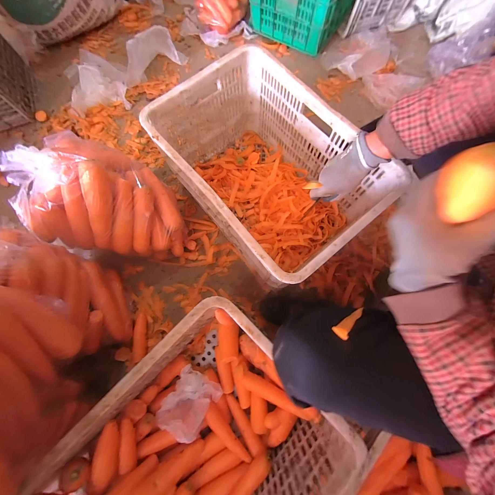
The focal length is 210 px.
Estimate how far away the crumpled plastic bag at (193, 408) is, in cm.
50.6
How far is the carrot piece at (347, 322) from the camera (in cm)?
27.3
